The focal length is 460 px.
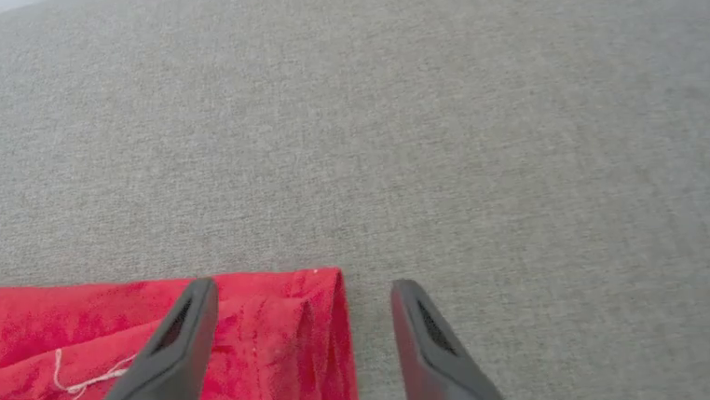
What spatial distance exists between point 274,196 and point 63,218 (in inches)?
4.15

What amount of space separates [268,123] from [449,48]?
10.4cm

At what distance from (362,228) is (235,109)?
4.00 inches

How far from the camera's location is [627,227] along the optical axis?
19.4 centimetres

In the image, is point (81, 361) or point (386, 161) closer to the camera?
point (81, 361)

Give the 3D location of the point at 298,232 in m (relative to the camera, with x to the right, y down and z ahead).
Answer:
(-0.025, 0.014, 0.200)

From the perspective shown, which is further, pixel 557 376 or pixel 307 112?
pixel 307 112

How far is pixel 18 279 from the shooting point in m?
0.20

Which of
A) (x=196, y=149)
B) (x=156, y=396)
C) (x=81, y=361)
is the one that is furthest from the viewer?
(x=196, y=149)

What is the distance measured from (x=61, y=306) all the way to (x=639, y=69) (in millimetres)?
285

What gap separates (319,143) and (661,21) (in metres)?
0.19

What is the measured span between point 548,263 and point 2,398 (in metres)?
0.22

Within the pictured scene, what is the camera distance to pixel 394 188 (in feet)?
0.69

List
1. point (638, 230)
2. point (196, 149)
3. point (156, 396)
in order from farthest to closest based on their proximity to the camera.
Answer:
1. point (196, 149)
2. point (638, 230)
3. point (156, 396)

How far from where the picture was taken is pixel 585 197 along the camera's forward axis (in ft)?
0.67

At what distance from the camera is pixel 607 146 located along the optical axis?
0.713 feet

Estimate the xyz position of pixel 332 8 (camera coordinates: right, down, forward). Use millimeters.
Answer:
(-15, -114, 296)

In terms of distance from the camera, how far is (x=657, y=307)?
17.5 centimetres

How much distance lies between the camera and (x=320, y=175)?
0.712ft

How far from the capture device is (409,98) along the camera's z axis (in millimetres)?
241

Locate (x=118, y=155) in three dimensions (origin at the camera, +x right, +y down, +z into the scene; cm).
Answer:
(-12.3, -2.4, 23.4)

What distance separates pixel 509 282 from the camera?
0.600ft
